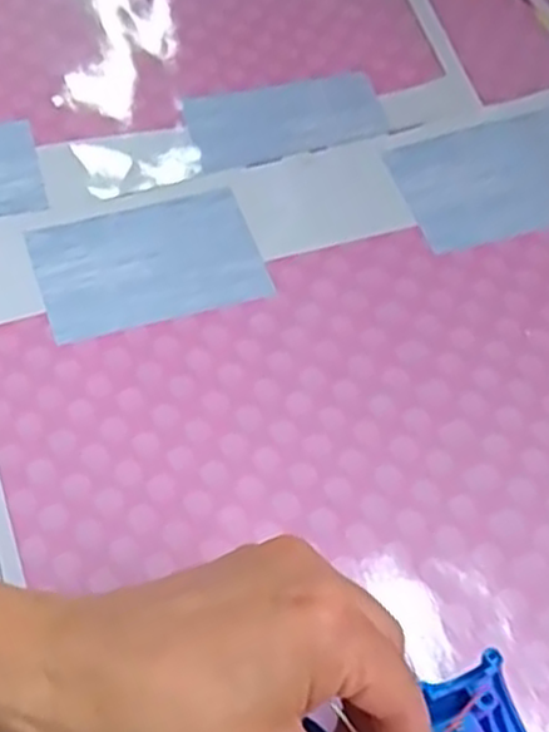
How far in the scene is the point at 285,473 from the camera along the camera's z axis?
1.242ft

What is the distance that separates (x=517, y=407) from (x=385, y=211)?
123mm

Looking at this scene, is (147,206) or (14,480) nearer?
(14,480)

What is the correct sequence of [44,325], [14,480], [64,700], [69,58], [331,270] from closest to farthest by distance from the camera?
[64,700] → [14,480] → [44,325] → [331,270] → [69,58]

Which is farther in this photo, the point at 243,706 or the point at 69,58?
the point at 69,58

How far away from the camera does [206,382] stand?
1.306ft

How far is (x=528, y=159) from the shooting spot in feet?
1.621

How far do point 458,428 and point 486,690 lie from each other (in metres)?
0.127

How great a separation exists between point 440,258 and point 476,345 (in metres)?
0.053

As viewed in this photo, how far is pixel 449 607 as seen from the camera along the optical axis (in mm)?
355

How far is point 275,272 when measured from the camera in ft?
1.448

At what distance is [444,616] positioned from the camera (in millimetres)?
352

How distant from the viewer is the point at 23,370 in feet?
1.278

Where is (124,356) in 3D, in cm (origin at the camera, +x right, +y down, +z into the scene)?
(-7.0, -0.4, 40.1)

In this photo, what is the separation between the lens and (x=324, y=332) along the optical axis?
0.422 m

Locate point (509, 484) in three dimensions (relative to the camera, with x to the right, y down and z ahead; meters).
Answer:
(0.098, 0.052, 0.389)

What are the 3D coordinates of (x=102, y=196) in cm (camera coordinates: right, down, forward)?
(-9.0, -8.7, 45.1)

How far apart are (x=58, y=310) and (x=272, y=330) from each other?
0.102m

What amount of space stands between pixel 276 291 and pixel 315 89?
14.4cm

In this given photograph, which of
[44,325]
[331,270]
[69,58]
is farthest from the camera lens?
[69,58]

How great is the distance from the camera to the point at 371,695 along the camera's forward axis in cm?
24.2

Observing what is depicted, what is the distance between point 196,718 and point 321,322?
0.766ft

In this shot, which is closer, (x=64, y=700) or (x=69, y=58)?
(x=64, y=700)
